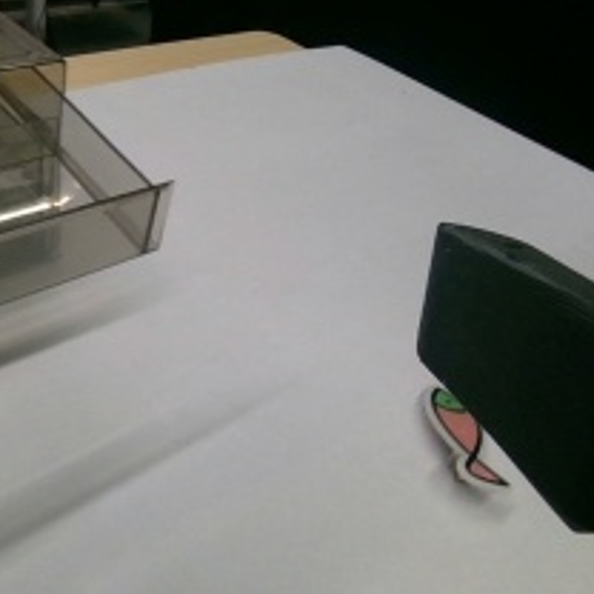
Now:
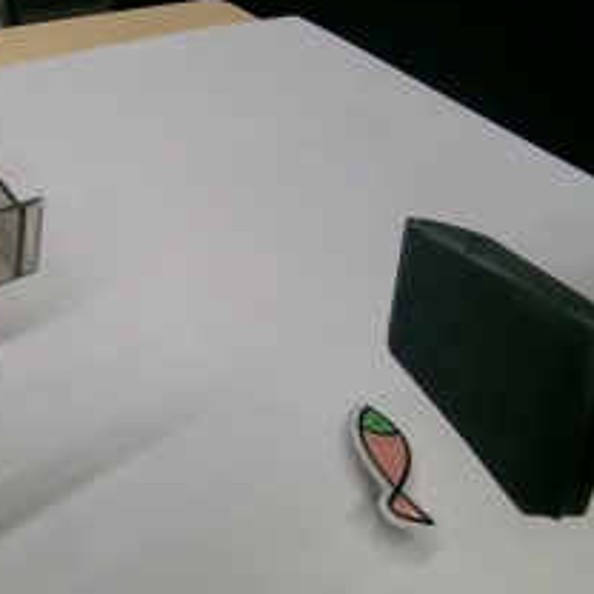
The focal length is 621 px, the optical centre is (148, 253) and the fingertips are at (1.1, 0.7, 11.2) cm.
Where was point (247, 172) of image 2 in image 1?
[310, 184]
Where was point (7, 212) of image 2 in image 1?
[139, 194]
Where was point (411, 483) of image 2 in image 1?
[484, 451]
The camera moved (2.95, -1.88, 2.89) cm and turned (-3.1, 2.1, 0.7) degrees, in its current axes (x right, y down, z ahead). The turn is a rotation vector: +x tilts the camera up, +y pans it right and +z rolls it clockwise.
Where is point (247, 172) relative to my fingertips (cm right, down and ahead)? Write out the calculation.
Same point in image 1: (310, 184)
Lens distortion: small
With the camera's turn undone = (310, 184) rotated by (3.1, -2.1, -0.7) degrees = (286, 149)
Parallax in x = 286 − 247 = 39 px
Pixels from centre = 286 − 148 = 138 px
Depth = (focal length × move right − pixels from centre × move ahead) / parallax = (621 × 2.95 − 138 × 2.89) / 39 = (1831.95 − 398.82) / 39 = 1433.13 / 39 = 36.7 cm
Right of the camera = (x − centre x) × depth / focal length = (247 − 148) × 36.7 / 621 = 5.9 cm
Down from the camera = (y − centre y) × depth / focal length = (172 − 253) × 36.7 / 621 = -4.8 cm
Offset = (right, down, depth) − fingertips = (5.9, -4.8, 36.7) − (1.1, 0.7, 11.2) = (4.8, -5.5, 25.5) cm
Would the fingertips close on that exact spot? no
